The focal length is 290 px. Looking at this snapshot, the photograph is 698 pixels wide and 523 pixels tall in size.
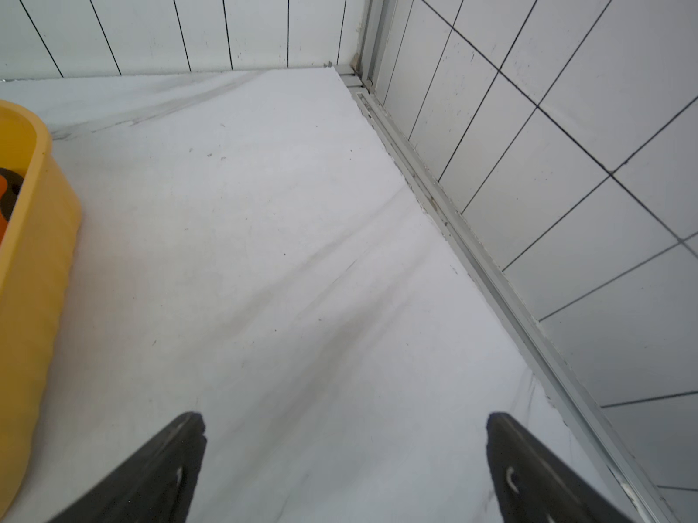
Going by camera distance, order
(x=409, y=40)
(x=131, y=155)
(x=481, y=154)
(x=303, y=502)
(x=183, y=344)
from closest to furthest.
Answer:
(x=303, y=502)
(x=183, y=344)
(x=131, y=155)
(x=481, y=154)
(x=409, y=40)

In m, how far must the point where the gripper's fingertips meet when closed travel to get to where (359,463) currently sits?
0.104

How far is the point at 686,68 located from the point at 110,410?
1.335 feet

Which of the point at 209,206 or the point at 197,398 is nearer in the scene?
the point at 197,398

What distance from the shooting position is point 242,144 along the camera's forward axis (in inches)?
12.01

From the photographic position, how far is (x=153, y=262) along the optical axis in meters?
0.215

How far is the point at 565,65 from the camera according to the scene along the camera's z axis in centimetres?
25.3

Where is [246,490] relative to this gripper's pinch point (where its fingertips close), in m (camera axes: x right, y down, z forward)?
(-0.056, 0.068, 0.065)

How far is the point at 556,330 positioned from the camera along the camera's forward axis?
283mm

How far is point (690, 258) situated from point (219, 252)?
0.345 meters

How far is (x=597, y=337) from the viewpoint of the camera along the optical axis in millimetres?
262

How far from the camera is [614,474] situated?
20.6cm

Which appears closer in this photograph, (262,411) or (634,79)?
(262,411)

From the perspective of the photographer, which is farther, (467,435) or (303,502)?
(467,435)

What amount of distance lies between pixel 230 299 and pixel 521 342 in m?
0.237

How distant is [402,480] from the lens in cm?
17.8

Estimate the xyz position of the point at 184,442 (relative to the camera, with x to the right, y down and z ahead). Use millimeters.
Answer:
(-47, 48, 82)

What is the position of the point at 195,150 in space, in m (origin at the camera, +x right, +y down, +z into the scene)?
(-0.153, -0.103, 0.287)

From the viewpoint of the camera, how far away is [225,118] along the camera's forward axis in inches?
12.79

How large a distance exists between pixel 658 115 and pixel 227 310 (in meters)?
0.331

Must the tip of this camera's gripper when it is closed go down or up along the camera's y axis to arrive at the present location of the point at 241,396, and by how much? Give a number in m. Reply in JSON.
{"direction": "down", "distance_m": 0.028}

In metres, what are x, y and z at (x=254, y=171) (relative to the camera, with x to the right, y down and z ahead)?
(-0.094, -0.083, 0.287)

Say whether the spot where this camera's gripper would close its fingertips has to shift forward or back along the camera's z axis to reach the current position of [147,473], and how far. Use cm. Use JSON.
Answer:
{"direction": "back", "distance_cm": 2.7}

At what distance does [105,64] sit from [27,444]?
365 mm

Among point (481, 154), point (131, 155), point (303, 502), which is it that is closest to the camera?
point (303, 502)

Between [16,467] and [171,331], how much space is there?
85mm

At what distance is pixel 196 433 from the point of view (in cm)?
8.9
